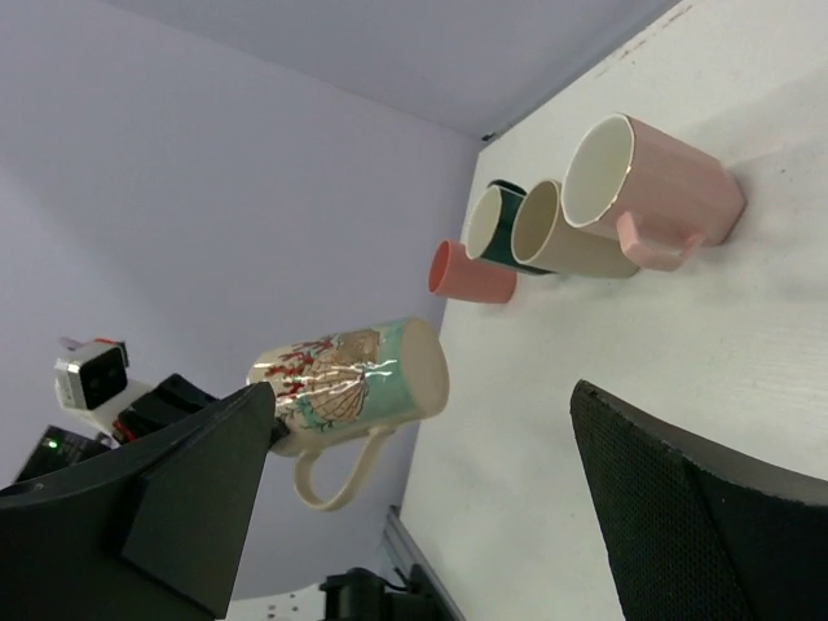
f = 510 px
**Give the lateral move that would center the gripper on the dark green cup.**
right by 0.067 m

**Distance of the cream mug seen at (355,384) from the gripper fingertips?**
roughly 0.195 m

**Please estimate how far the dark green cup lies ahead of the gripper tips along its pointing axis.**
roughly 0.331 m

